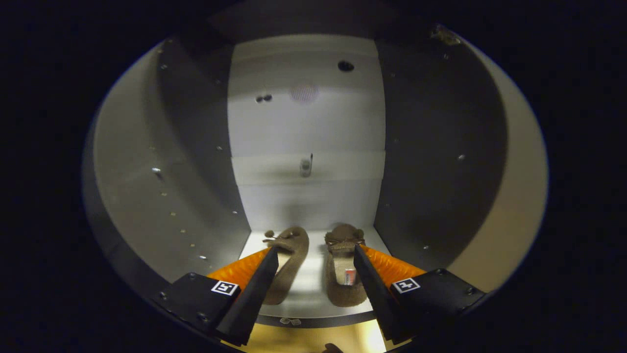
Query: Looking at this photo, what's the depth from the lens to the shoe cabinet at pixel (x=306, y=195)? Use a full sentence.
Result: As far as I can tell, the shoe cabinet at pixel (x=306, y=195) is 0.361 m from the camera.
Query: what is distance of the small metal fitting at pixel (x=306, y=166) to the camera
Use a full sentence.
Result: The estimated depth of the small metal fitting at pixel (x=306, y=166) from the camera is 0.335 m.
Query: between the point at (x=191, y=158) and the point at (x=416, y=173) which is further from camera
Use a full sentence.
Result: Of the pair the point at (x=191, y=158) and the point at (x=416, y=173), the one farther out is the point at (x=416, y=173).
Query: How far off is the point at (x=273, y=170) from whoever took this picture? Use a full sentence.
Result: Seen from the camera, the point at (x=273, y=170) lies at a depth of 0.334 m.
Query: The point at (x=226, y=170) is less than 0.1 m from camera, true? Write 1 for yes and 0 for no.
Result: 0
